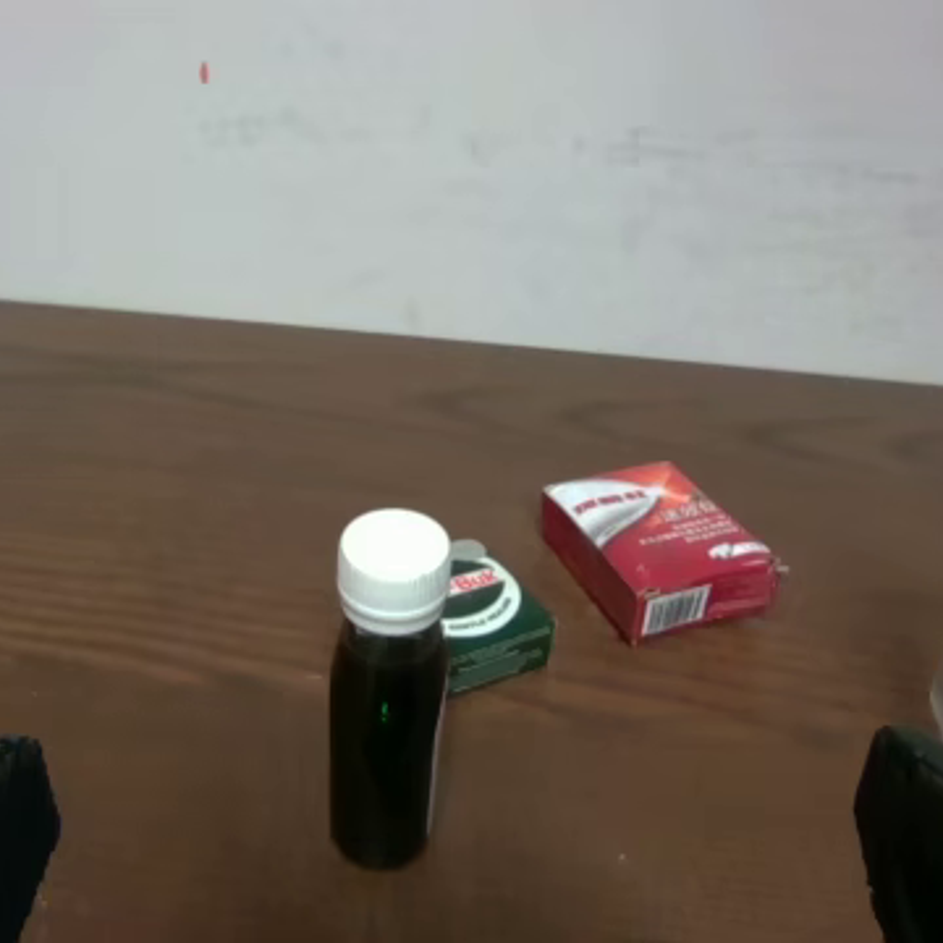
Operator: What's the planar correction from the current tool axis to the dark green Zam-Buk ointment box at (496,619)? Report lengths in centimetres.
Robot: right by 2.4, down by 12.1
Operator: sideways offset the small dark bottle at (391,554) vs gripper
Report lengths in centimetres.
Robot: left by 1.0
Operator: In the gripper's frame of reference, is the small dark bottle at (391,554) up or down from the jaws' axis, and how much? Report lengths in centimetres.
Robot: down by 4.1
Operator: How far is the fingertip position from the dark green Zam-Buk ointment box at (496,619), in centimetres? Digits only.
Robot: 23.1
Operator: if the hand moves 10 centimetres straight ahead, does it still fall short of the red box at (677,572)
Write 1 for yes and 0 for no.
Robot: 1
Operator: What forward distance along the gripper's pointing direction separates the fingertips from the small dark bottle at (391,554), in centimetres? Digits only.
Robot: 11.3
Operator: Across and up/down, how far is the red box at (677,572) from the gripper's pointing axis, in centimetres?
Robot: right by 10.0, down by 11.8
